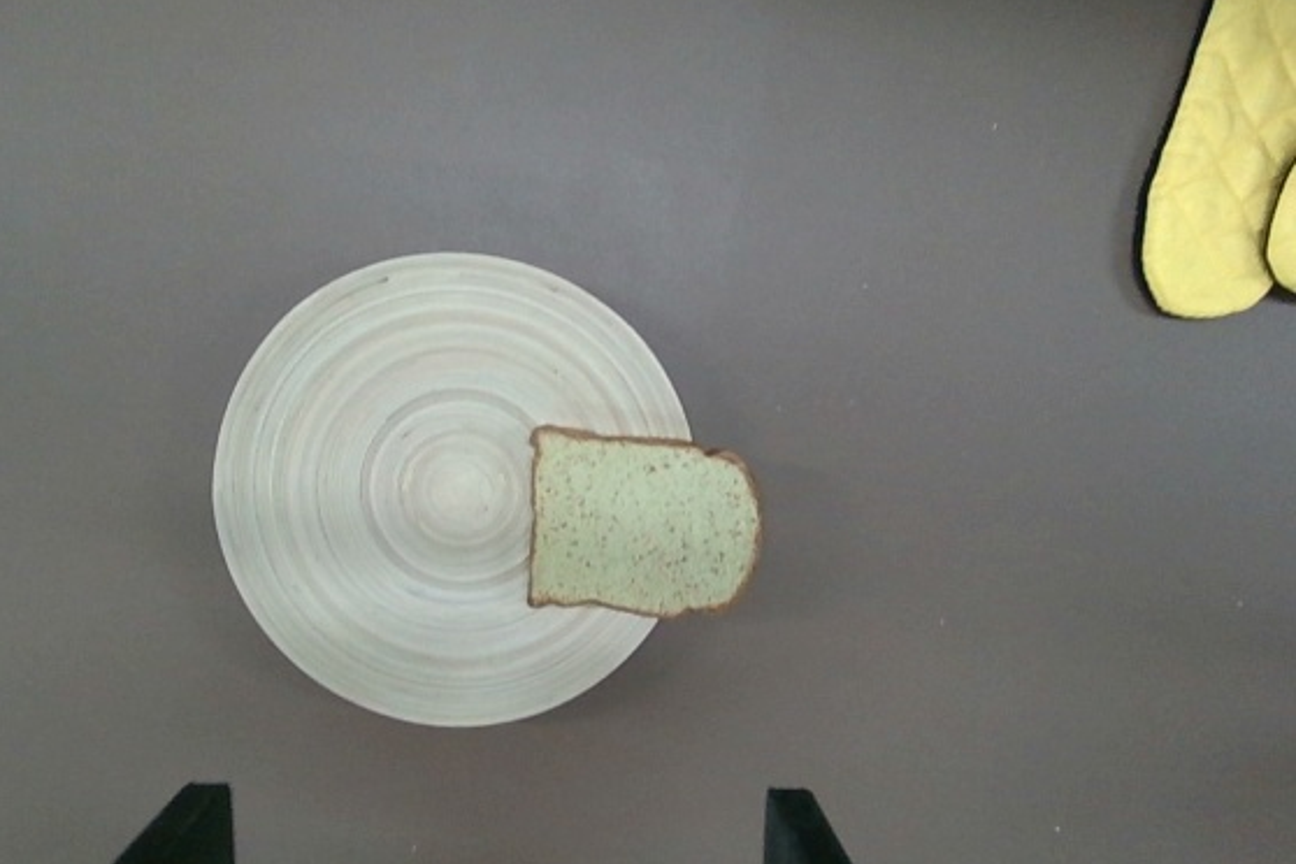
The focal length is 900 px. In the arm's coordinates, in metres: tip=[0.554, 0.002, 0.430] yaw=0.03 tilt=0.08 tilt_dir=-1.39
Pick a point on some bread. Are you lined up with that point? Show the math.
Bread: pixel (642, 523)
Where the gripper would land: (535, 456)
Gap right in the picture ≈ 0.064 m
Gap up in the picture ≈ -0.039 m
Picture right, in the arm's axes = (cos(yaw), sin(yaw)) = (cos(0.03), sin(0.03)) = (1.000, 0.030)
Picture up, in the arm's axes = (-sin(yaw), cos(yaw)) = (-0.030, 1.000)
Move = gap right × picture right + gap up × picture up = 0.064 × (1.000, 0.030) + (-0.039) × (-0.030, 1.000) = (0.065, -0.037) m
Target = tip + move = (0.554, 0.002) + (0.065, -0.037) = (0.619, -0.035) m
Length of the move = √(0.065² + (-0.037)²) = 0.075 m
Lined up (within 0.02 m)? 0.075 ≥ 0.02, so no
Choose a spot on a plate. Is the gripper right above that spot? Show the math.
Plate: pixel (384, 409)
Where the gripper would land: (535, 456)
Gap right in the picture ≈ -0.095 m
Gap up in the picture ≈ 0.030 m
Picture right, in the arm's axes = (cos(yaw), sin(yaw)) = (cos(0.03), sin(0.03)) = (1.000, 0.030)
Picture up, in the arm's axes = (-sin(yaw), cos(yaw)) = (-0.030, 1.000)
Move = gap right × picture right + gap up × picture up = -0.095 × (1.000, 0.030) + 0.030 × (-0.030, 1.000) = (-0.096, 0.027) m
Target = tip + move = (0.554, 0.002) + (-0.096, 0.027) = (0.458, 0.029) m
Length of the move = √((-0.096)² + 0.027²) = 0.100 m
Lined up (within 0.02 m)? 0.100 ≥ 0.02, so no
